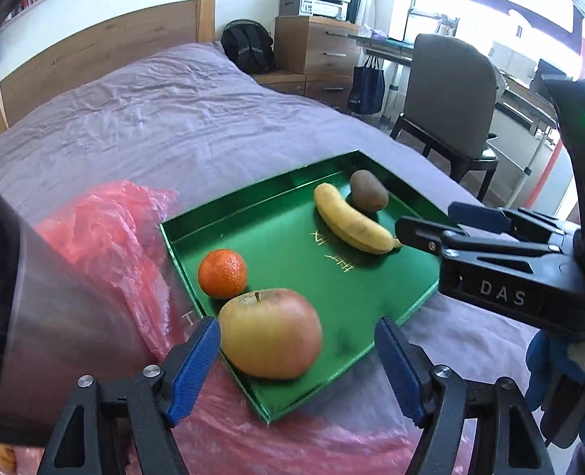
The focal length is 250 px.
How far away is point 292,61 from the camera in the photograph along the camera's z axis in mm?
1340

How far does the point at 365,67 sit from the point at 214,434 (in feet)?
5.671

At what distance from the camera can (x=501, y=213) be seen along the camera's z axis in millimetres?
137

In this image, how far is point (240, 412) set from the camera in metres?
0.146

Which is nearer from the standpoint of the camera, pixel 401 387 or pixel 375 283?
pixel 401 387

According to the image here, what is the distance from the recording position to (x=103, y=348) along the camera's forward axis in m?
0.110

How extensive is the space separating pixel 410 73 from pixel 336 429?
3.741 feet

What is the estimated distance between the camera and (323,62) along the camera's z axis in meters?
1.321

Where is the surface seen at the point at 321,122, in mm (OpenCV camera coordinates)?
(62, -255, 511)

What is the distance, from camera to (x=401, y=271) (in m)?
0.252

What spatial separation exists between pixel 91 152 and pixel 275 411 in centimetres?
61.8

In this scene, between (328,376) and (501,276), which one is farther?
(328,376)

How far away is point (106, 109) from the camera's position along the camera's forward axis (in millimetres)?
611

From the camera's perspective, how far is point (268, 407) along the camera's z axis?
155mm

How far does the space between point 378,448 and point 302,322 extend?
0.359 feet

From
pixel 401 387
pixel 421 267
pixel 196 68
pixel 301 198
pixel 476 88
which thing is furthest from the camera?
pixel 196 68

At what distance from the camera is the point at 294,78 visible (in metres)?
1.323

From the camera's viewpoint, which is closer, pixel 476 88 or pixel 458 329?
pixel 458 329

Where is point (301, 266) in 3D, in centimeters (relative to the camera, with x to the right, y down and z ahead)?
(0.9, 2.9, 25.0)

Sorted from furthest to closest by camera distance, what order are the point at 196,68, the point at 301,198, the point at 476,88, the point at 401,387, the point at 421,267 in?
the point at 196,68 > the point at 476,88 > the point at 301,198 > the point at 421,267 > the point at 401,387

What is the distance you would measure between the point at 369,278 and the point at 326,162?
0.581 feet

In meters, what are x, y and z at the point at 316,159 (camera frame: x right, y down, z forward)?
(0.037, -0.121, 0.376)

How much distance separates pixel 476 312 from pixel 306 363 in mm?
198
